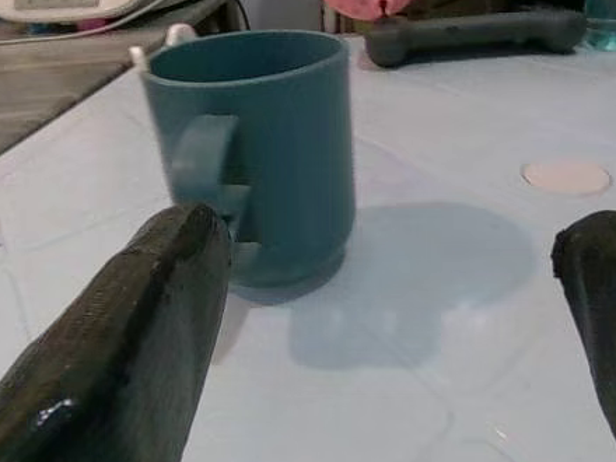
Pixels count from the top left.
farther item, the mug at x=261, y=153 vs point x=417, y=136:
point x=417, y=136
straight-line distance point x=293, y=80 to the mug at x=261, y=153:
2.7 centimeters
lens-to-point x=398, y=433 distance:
17.3 centimeters
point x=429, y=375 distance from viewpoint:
19.0 centimeters
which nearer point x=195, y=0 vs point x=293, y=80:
point x=293, y=80
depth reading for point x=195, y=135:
17.9 centimeters
